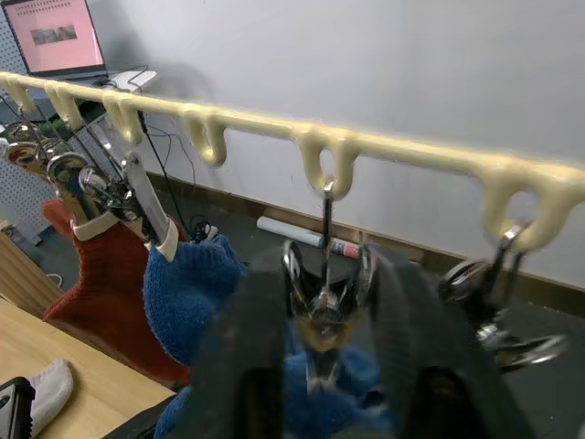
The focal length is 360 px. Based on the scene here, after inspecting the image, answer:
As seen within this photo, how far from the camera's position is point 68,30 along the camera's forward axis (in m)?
1.03

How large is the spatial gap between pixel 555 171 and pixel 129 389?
364mm

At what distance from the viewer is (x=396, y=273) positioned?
0.279 ft

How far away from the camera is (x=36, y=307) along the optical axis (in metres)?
0.47

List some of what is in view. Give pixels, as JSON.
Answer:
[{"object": "hanger bar", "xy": [384, 147]}, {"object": "empty clip", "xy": [487, 333]}]

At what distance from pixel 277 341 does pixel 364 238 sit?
1150 mm

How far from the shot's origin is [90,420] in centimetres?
30.9

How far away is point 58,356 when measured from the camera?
0.39 metres

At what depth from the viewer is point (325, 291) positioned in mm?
101

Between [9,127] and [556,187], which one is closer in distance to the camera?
[556,187]

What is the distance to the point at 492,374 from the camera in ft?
0.21

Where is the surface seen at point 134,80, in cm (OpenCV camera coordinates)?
(-46.5, -39.9, 104.3)

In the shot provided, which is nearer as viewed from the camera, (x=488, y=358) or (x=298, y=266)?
(x=488, y=358)

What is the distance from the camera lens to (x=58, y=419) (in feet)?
1.03

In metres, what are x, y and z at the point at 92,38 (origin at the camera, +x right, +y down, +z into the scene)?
(-0.572, -0.507, 1.009)

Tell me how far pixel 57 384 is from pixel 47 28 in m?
1.16

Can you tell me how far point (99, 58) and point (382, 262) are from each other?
122.6 centimetres

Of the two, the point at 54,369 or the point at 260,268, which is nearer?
the point at 260,268
